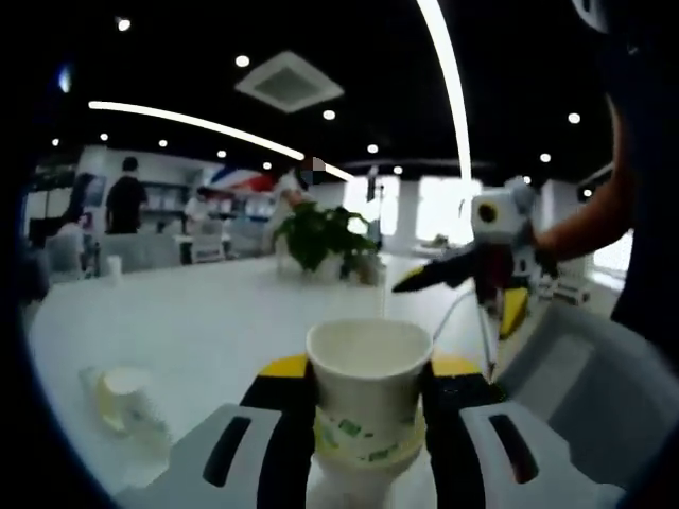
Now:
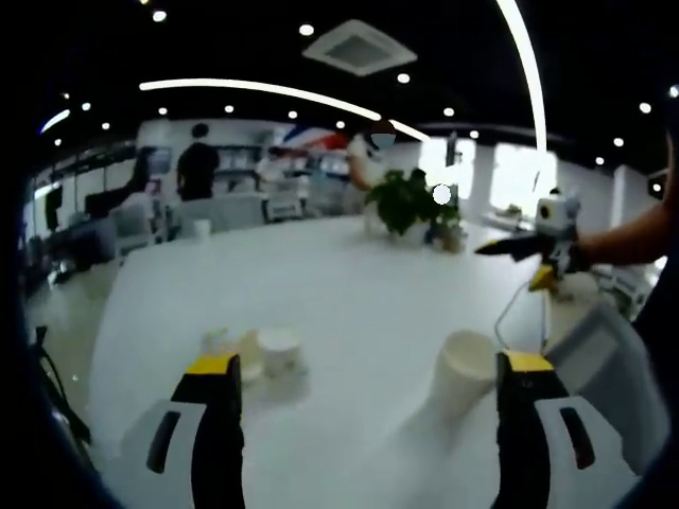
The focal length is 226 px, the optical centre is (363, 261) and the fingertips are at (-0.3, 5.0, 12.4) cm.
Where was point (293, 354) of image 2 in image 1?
[133, 401]
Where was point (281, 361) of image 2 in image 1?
[128, 410]
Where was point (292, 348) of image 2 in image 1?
[131, 393]
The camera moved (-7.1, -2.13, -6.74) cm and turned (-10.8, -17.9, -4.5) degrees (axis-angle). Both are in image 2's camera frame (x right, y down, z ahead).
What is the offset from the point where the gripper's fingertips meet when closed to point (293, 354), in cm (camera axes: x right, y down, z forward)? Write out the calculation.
Match in image 1: (133, 401)
Lens distortion: too large to triangulate
Depth ≈ 21.3 cm
Right of the camera ≈ -7.2 cm
Down from the camera ≈ 9.7 cm
Offset = (right, down, depth) − fingertips = (-7.2, 9.7, 21.3) − (-0.3, 5.0, 12.4) = (-6.9, 4.7, 8.9) cm
Between the fingers? no
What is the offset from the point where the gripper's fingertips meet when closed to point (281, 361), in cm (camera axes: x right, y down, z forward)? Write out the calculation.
Match in image 1: (128, 410)
Lens distortion: too large to triangulate
Depth ≈ 20.6 cm
Right of the camera ≈ -8.4 cm
Down from the camera ≈ 10.3 cm
Offset = (right, down, depth) − fingertips = (-8.4, 10.3, 20.6) − (-0.3, 5.0, 12.4) = (-8.1, 5.3, 8.2) cm
Between the fingers? no
